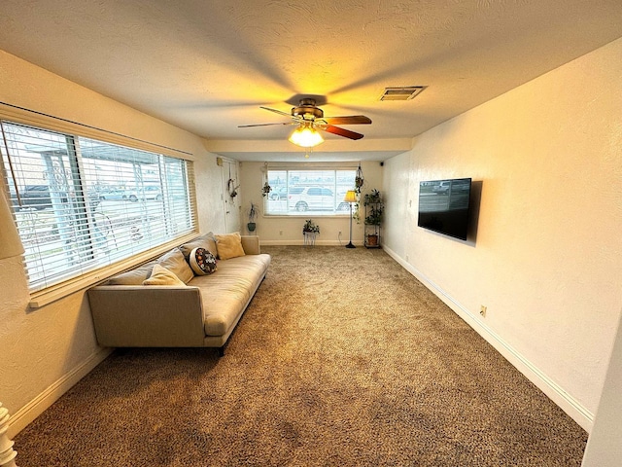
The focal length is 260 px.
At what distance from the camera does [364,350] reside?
230 centimetres

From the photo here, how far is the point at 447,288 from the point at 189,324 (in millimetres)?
2903

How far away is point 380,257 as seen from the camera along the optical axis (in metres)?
5.36

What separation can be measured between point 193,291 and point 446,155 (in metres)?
3.19

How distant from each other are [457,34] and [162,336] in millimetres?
2855

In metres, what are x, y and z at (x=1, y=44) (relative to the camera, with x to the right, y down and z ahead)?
(-1.71, -1.05, 1.41)

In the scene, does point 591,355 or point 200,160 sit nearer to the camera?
point 591,355

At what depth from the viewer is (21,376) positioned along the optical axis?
5.18 feet

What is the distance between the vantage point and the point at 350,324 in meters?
2.73

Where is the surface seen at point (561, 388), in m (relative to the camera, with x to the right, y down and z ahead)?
(1.67, 1.04, 1.70)

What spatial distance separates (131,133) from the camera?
2578mm

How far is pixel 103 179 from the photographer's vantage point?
2.34 m

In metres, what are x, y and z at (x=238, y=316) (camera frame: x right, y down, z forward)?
(-0.72, 0.83, 2.54)

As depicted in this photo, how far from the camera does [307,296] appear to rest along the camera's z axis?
3.45 meters

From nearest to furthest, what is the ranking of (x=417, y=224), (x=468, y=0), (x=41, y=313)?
(x=468, y=0) → (x=41, y=313) → (x=417, y=224)

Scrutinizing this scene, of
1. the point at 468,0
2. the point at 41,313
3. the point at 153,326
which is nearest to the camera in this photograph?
the point at 468,0

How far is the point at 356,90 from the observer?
6.92 ft

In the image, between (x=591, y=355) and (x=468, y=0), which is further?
(x=591, y=355)

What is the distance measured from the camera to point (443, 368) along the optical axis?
2.06m

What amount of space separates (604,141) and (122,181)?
3.76m

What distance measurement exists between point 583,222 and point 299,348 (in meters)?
2.23

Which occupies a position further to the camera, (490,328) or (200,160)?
(200,160)

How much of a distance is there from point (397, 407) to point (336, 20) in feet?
7.49
